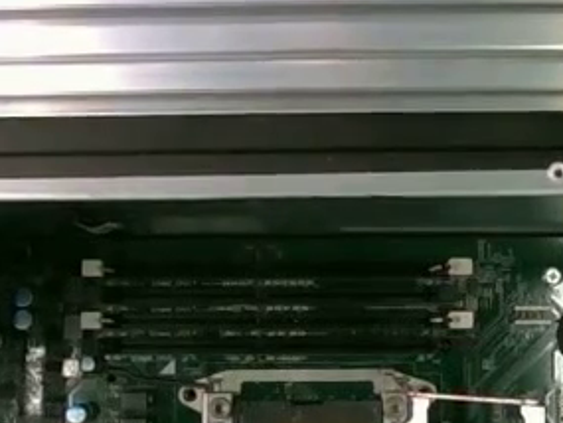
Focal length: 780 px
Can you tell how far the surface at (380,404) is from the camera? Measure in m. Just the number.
0.303

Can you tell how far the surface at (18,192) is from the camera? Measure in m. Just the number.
0.174

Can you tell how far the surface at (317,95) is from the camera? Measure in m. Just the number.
0.349

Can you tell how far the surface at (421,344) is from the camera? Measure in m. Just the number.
0.307

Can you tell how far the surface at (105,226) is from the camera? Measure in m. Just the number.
0.306

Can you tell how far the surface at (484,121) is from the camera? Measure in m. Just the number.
0.170

